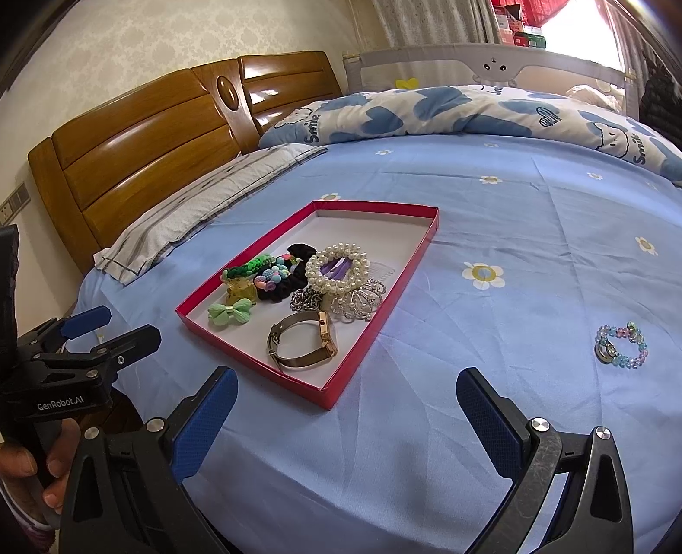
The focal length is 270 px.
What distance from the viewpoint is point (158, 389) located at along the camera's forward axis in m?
0.207

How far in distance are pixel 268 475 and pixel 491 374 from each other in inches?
6.63

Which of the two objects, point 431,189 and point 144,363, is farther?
point 431,189

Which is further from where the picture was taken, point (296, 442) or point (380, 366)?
point (380, 366)

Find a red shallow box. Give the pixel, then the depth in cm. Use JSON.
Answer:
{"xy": [409, 272], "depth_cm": 25.5}

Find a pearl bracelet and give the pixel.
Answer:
(337, 269)

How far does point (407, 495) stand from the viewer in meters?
0.107

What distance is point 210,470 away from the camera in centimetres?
13.8

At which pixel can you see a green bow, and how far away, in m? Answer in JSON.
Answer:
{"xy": [231, 313], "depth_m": 0.259}

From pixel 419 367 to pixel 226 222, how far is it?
514mm

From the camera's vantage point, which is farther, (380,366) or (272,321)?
(272,321)

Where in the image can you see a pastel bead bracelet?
[623, 345]

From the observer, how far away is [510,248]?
0.271m

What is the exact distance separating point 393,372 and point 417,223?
23.6 centimetres

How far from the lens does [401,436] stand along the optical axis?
0.461 ft

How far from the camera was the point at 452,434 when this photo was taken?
13.3 centimetres

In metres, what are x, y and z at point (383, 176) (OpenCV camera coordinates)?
(0.089, -0.212, 0.533)

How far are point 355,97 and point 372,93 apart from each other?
8.0 centimetres

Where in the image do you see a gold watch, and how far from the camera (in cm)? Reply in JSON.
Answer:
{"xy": [303, 345], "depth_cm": 22.1}

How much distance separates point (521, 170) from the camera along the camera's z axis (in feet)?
1.483

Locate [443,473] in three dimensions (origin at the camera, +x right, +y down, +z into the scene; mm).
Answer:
(59, 112, 113)

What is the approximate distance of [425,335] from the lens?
20.5 cm
